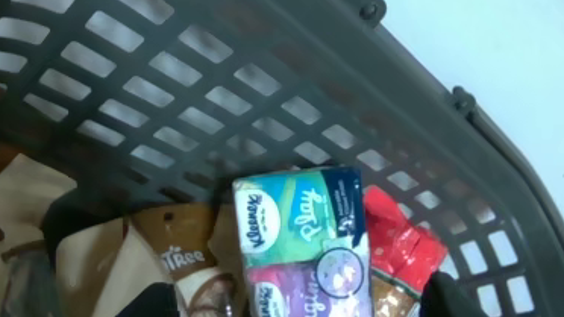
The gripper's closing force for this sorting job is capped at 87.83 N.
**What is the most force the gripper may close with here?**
The gripper may close with at most 87.83 N.

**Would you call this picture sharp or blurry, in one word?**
Blurry

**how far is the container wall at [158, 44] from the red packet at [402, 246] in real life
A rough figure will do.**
9 inches

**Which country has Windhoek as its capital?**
Namibia

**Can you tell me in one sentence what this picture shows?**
It shows a grey plastic basket with slotted sides holding Kleenex-branded packaging, brown packets and a red packet.

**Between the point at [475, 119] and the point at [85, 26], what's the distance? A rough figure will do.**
Looks like 9 inches.

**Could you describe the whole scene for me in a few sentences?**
A dark grey basket with a grid of openings in its side fills most of the view, with a plain pale surface beyond it. Inside are colourful Kleenex packaging in teal and purple, several tan and brown packets, and something wrapped in red. Dark shapes that look like gripper tips poke in at the bottom edge.

